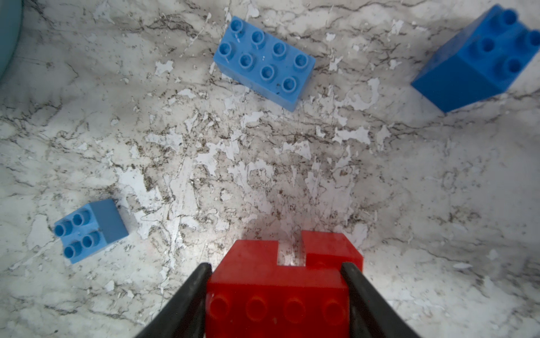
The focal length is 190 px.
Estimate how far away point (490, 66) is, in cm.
10.1
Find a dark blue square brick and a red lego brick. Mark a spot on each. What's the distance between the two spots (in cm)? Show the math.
Dark blue square brick: at (254, 58), depth ≈ 12.8 cm
Red lego brick: at (265, 299), depth ≈ 6.7 cm
Offset across the image ≈ 11.3 cm
Depth offset = 12.8 - 6.7 = 6.1 cm
Total distance = √(offset across the image² + depth offset²) = √(11.3² + 6.1²) = 12.8 cm
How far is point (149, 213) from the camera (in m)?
0.153
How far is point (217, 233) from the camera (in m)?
0.149
